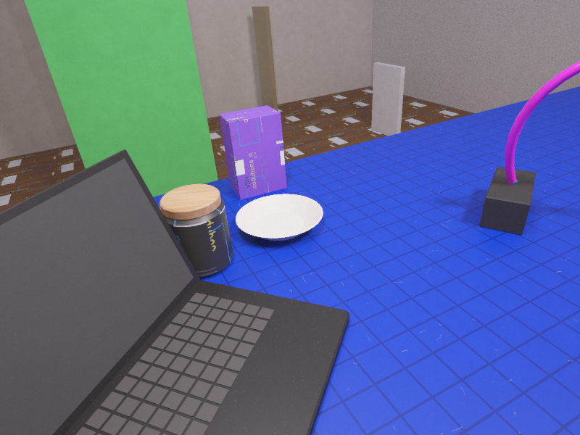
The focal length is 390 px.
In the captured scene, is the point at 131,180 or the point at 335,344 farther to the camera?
the point at 131,180

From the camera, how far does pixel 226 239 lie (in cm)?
55.1

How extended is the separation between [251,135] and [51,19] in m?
1.372

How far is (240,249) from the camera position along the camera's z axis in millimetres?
608

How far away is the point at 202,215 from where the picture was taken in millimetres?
507

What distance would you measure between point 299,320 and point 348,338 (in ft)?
0.195

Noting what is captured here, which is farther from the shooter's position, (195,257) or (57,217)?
(195,257)

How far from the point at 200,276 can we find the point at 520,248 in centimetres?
45.8

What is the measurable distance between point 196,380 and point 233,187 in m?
0.448

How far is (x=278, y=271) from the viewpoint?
1.818ft

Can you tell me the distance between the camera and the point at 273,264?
570 mm

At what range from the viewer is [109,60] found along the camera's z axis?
169.4 cm

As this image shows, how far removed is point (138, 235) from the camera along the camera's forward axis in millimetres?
457

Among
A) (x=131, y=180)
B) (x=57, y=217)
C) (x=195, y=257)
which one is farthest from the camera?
(x=195, y=257)

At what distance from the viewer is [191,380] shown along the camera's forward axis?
392mm

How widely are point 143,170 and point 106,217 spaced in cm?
164.3

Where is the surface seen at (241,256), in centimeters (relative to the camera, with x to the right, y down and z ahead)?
(-7.4, 5.9, 59.3)

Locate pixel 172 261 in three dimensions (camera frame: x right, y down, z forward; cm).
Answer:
(-14.9, 5.6, 49.6)

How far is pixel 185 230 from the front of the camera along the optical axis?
19.93 inches

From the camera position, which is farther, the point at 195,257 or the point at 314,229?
the point at 314,229

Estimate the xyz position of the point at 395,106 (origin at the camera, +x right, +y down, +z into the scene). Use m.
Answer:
(0.743, -0.779, 2.746)

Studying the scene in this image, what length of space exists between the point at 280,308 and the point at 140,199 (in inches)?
8.45

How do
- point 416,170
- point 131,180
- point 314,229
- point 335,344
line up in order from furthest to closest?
1. point 416,170
2. point 314,229
3. point 131,180
4. point 335,344
